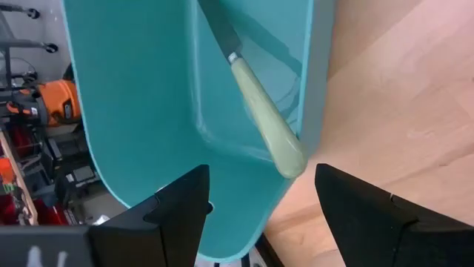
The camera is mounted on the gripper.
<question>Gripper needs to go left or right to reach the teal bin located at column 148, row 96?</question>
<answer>left</answer>
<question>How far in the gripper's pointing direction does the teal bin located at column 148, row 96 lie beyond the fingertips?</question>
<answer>0.143 metres</answer>
